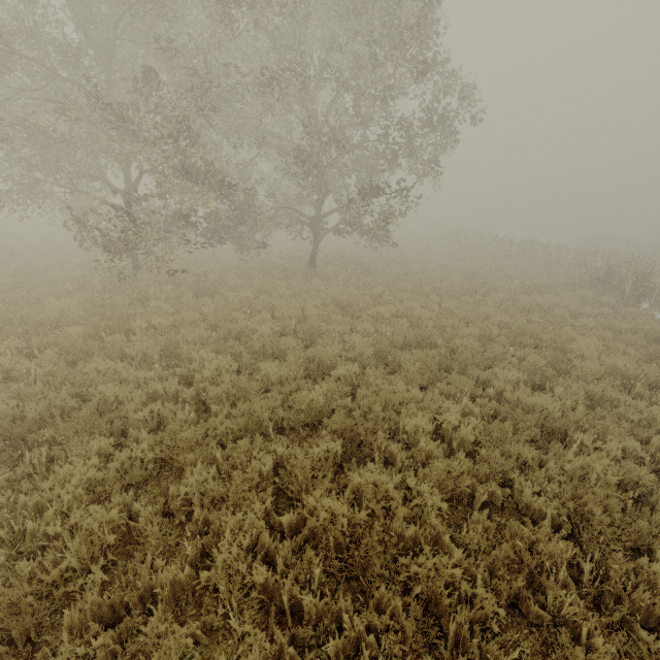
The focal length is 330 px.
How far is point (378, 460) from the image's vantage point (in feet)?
15.3

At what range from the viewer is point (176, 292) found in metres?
11.0

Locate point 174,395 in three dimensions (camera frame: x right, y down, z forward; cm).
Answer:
(-275, 116, 584)

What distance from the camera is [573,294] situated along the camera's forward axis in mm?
15172

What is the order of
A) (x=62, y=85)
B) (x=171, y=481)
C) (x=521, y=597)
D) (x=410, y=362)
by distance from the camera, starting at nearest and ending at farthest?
(x=521, y=597) → (x=171, y=481) → (x=410, y=362) → (x=62, y=85)

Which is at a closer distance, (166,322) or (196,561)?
(196,561)

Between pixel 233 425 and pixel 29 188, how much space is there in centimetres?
1249

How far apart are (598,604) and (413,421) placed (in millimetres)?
2634

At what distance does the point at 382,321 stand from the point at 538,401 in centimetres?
488

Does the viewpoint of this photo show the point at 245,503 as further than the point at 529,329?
No

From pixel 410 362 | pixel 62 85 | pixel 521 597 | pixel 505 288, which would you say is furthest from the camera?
pixel 505 288

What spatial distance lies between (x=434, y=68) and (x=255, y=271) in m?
9.97

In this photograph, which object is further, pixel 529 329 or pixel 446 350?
pixel 529 329

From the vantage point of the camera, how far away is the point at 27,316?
8.06m

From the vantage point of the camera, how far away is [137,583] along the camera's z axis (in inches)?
113

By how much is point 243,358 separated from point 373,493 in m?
4.07

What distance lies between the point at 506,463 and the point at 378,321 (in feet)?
19.5

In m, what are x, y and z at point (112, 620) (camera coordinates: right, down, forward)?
(-1.91, 2.55, 2.90)

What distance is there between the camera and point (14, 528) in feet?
11.1

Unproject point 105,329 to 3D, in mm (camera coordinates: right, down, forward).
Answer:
(-5424, -12, 7980)

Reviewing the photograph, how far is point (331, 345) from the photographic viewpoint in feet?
26.5

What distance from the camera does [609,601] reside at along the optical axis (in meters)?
3.21

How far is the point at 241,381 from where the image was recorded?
19.3ft
